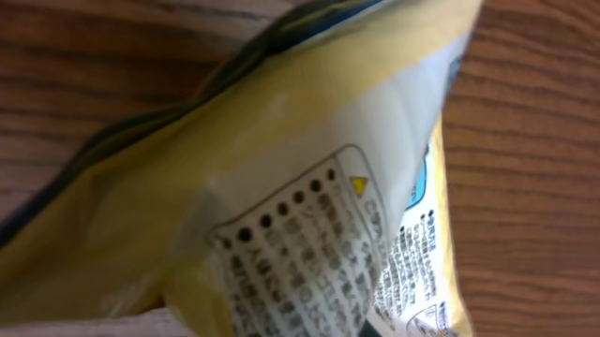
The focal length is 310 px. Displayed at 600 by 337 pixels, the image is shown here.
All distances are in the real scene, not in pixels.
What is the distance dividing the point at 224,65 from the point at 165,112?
2.3cm

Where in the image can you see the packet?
(280, 187)

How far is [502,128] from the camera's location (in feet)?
0.443

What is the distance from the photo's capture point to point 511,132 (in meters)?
0.137

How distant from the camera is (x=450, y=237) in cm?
14.3

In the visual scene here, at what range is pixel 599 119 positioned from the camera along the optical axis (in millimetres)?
153

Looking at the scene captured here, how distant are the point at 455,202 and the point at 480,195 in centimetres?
1.5

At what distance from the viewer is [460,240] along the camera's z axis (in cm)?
14.7

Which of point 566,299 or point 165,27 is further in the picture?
point 566,299

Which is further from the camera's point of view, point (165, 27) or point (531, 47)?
point (531, 47)

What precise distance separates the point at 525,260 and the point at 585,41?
11.3 cm

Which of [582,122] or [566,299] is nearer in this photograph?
[582,122]

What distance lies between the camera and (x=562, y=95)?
14.1cm

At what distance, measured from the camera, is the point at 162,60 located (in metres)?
0.088

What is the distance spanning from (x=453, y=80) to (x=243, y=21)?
84 millimetres

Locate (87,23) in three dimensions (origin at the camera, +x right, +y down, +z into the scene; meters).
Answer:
(-0.056, -0.038, 0.080)

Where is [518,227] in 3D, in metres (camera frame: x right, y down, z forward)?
(0.116, 0.031, 0.158)

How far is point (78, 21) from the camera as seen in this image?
0.079 metres
